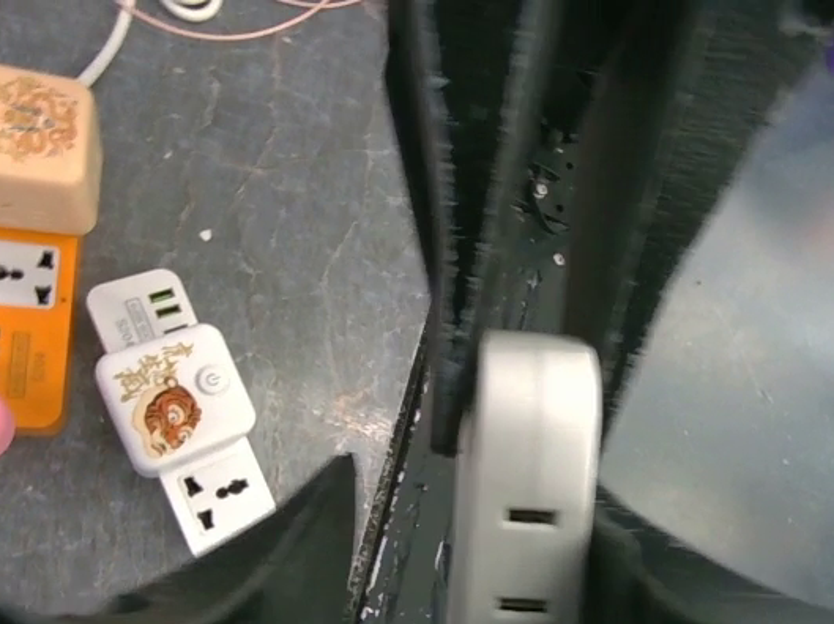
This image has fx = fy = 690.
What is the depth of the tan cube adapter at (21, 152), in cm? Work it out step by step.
Actual size: about 7.5 cm
Edges: (9, 228), (35, 73)
Size in pixels = sqrt((35 - 9)^2 + (228 - 73)^2) = 157 px
Distance from the camera = focal length * actual size / size in pixels = 690 * 7.5 / 157 = 33.0 cm
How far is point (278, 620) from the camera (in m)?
0.081
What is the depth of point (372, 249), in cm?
46.4
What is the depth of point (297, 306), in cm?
43.4
